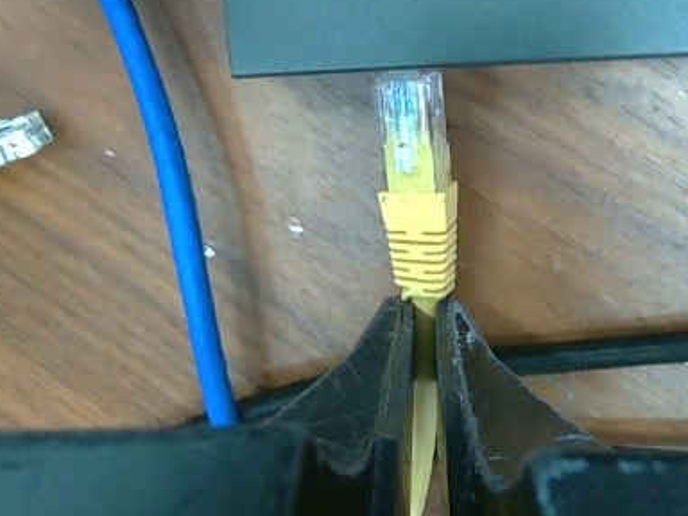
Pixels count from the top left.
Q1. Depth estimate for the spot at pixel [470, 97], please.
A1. 143 mm.

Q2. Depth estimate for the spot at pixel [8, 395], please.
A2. 194 mm.

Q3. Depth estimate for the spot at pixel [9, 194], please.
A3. 178 mm.

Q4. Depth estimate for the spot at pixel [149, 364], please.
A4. 180 mm.

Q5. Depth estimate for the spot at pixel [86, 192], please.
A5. 172 mm.

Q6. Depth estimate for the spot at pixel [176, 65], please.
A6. 158 mm.

